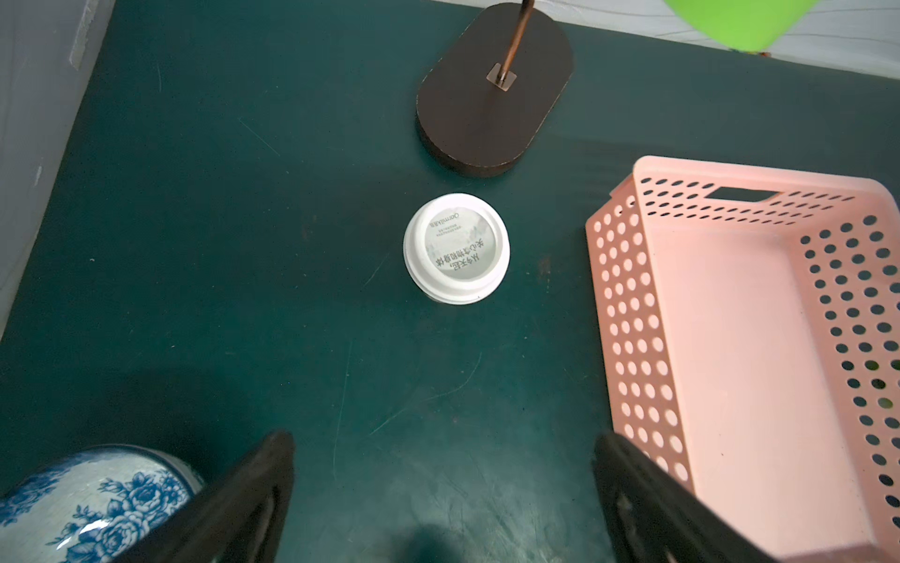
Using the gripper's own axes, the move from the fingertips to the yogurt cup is 0.7 cm to the right, 1.2 cm up and 13.5 cm forward.
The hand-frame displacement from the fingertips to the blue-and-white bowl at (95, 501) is 20.9 cm to the left, 11.1 cm down and 4.7 cm forward.
